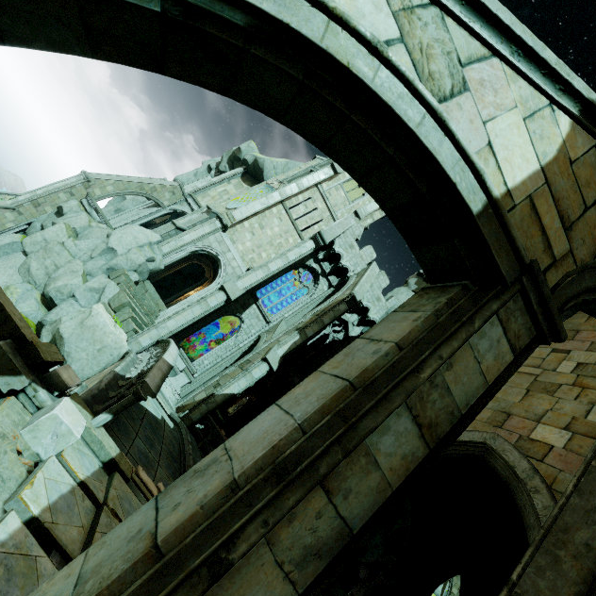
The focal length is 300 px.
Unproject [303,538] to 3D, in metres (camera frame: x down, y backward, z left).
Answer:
(1.35, -1.69, -0.03)

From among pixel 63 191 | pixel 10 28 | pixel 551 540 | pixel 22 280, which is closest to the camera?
pixel 10 28

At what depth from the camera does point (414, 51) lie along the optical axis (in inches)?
87.3

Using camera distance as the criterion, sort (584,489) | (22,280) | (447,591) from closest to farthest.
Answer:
(584,489) < (22,280) < (447,591)

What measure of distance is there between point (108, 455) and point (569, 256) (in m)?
6.73

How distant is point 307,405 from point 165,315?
1901 cm

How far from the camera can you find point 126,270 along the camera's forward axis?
17.3m

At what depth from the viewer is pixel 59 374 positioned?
188 inches

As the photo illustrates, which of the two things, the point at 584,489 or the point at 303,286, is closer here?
the point at 584,489

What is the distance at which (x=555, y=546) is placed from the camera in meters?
3.20

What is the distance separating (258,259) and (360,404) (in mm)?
20632

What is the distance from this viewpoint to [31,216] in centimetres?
2057

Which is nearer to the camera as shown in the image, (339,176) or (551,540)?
(551,540)

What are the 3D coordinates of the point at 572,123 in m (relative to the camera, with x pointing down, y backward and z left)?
(-1.75, -3.03, -2.76)

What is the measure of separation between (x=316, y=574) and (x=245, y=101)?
3.12 m

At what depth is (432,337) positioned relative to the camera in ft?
7.54

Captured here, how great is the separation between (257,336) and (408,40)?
66.4ft

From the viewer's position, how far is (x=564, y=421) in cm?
544

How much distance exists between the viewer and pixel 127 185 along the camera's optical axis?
23173mm

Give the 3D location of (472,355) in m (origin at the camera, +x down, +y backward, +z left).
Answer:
(0.44, -2.30, -1.33)

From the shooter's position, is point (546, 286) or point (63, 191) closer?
point (546, 286)

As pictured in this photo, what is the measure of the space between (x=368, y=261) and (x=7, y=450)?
23.1 metres

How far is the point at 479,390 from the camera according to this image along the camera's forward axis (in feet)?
7.56
